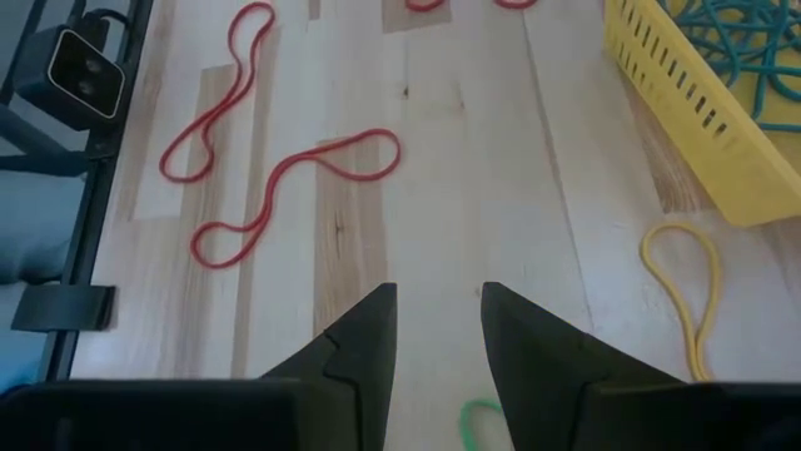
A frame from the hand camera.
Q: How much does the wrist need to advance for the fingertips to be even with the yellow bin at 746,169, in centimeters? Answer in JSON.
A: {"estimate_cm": 5.6}
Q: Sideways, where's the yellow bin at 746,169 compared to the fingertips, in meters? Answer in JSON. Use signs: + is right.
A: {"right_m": 0.120}
